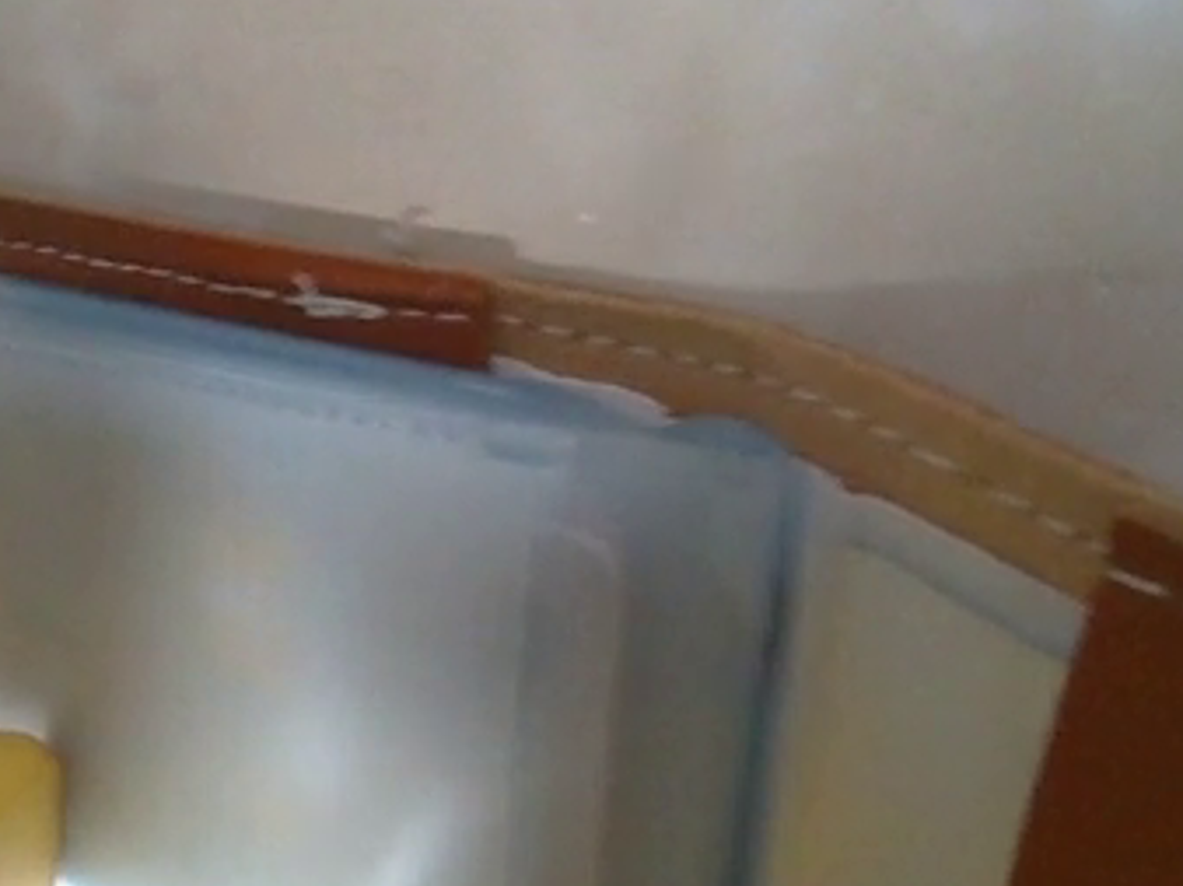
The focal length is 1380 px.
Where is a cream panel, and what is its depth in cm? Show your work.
Position in the image: (897, 817)
Edges: (782, 794), (1013, 851)
Size in the image = sqrt((1013 - 782)^2 + (851 - 794)^2) = 238 px
True size: about 1.4 cm
Depth = focal length * true size / size in the image = 1380 * 1.4 / 238 = 8.1 cm
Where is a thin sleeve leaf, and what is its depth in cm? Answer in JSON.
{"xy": [285, 649], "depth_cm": 9.5}
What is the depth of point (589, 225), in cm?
8.4
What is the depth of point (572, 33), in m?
0.080
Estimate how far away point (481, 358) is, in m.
0.087
